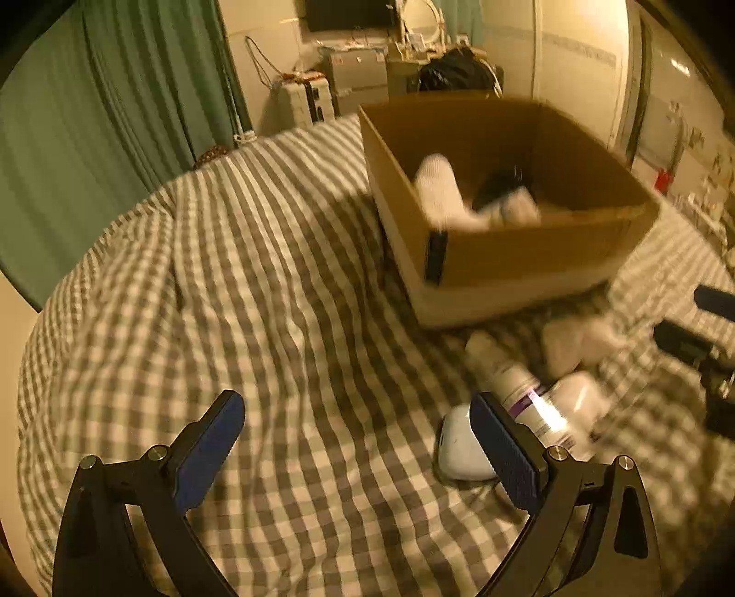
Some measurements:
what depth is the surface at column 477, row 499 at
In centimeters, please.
13.2 centimeters or so.

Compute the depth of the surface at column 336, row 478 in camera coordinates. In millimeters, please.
Around 156 millimeters.

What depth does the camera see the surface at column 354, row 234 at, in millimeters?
Looks like 247 millimeters.

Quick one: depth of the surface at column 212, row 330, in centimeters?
Its depth is about 19.2 centimeters.

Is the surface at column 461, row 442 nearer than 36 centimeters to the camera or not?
Yes

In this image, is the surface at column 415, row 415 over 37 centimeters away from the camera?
No

